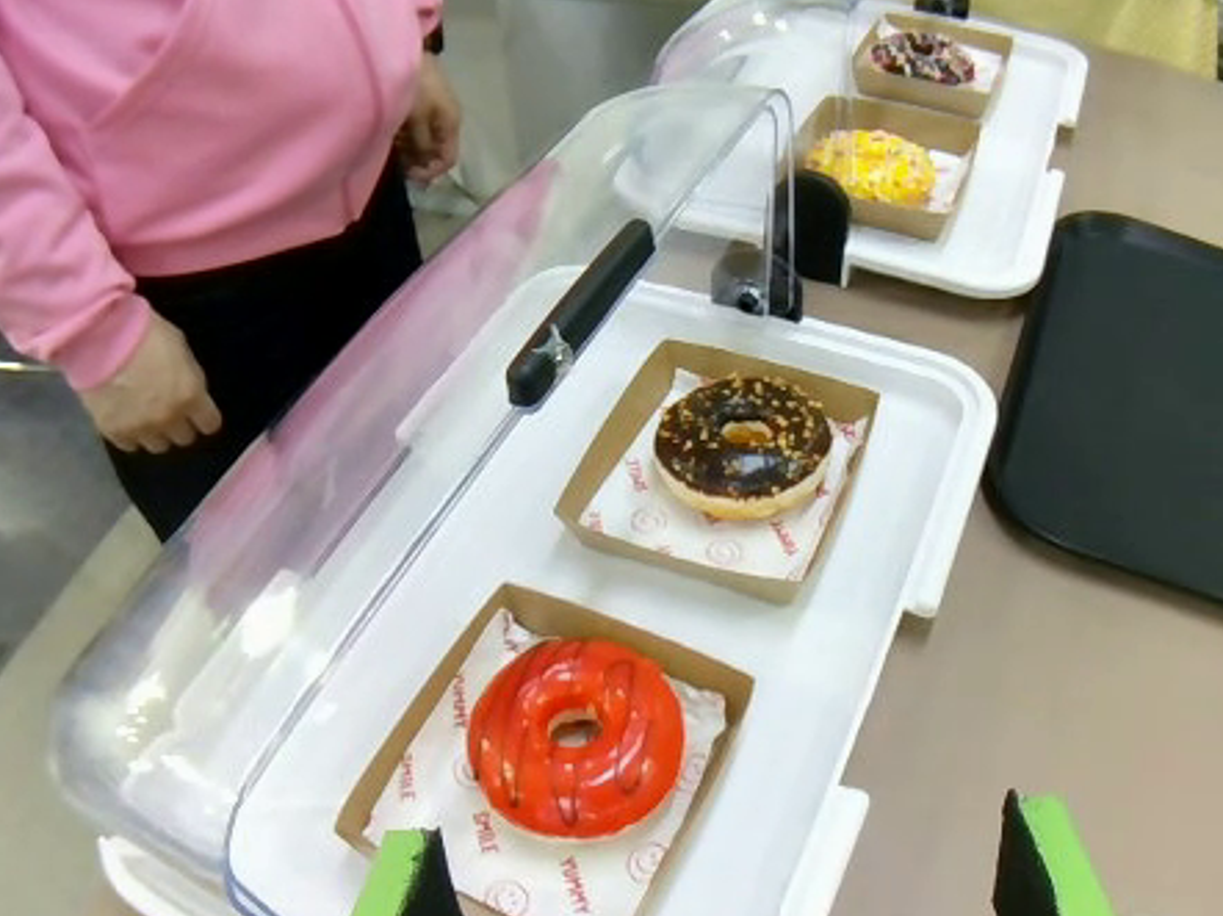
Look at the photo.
**Question:** Which image direction, left or right, takes a centred tool toward the black tray near 1191,424? Format: JSON
**Answer:** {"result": "right"}

**Question:** Which way should a virtual pan shift the view, right or left, so that the black tray near 1191,424 drifts toward the edge? Format: JSON
**Answer:** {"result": "left"}

